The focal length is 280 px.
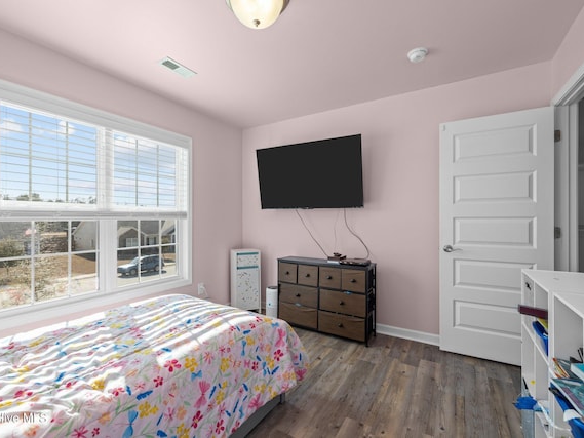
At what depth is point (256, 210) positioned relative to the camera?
401 centimetres

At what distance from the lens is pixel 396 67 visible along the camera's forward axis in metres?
2.48

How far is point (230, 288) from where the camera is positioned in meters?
3.78

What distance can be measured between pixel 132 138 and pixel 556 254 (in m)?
3.92

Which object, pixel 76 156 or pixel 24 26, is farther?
pixel 76 156

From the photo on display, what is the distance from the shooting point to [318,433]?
168cm

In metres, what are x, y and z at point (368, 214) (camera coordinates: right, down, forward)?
(0.87, -0.05, 3.21)

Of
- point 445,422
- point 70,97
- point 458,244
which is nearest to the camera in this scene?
point 445,422

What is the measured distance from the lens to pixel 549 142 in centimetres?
230

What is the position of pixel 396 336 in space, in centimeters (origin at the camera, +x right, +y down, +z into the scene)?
(112, 127, 306)

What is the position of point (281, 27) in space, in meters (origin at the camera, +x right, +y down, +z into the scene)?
(-0.07, -1.32, 1.92)

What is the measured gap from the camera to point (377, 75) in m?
2.62

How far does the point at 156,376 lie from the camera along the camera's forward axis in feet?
3.97

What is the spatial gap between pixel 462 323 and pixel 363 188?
1.62m

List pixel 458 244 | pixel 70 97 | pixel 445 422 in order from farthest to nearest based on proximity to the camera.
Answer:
pixel 458 244
pixel 70 97
pixel 445 422

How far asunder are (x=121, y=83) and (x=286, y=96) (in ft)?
5.30

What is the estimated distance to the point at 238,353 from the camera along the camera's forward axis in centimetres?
159

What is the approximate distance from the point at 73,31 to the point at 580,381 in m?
3.32

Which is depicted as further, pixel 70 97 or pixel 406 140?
pixel 406 140

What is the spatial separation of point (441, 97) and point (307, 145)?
142cm

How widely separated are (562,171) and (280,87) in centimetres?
253

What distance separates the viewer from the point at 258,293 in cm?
379

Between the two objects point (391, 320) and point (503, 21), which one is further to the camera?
point (391, 320)
